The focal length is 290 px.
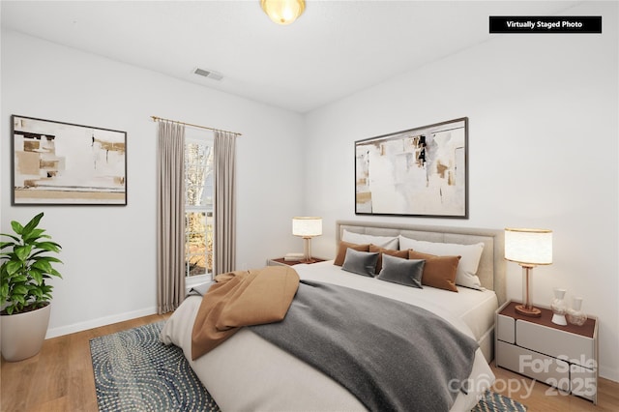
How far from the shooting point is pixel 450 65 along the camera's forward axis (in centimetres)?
309

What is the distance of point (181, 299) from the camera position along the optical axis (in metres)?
3.60

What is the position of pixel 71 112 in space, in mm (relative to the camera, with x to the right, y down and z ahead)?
(-2383, -933, 2922)

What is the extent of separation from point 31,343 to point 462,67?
184 inches

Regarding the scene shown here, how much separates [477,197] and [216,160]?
10.3ft

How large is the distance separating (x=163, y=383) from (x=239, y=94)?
137 inches

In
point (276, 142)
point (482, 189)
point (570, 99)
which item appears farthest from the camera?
point (276, 142)

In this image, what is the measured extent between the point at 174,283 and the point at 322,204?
2320 mm

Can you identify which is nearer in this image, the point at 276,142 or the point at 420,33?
the point at 420,33

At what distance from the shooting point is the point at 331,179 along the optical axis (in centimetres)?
443

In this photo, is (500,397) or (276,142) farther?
(276,142)

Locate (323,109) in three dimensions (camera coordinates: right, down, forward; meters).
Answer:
(0.22, -1.51, 4.59)

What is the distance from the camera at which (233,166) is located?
4.06 m

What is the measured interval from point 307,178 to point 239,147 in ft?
4.07

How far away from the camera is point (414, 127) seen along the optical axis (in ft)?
11.1

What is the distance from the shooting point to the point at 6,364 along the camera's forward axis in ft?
7.73

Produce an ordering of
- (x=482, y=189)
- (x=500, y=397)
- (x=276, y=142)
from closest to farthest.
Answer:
(x=500, y=397)
(x=482, y=189)
(x=276, y=142)

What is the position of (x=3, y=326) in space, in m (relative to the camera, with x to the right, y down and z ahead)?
(-2.41, 0.95, 2.30)

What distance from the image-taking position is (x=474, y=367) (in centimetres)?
176

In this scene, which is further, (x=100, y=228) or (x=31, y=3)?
(x=100, y=228)

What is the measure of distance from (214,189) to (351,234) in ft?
6.29

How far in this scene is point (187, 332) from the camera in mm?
2236

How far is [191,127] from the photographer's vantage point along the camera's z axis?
12.3 feet
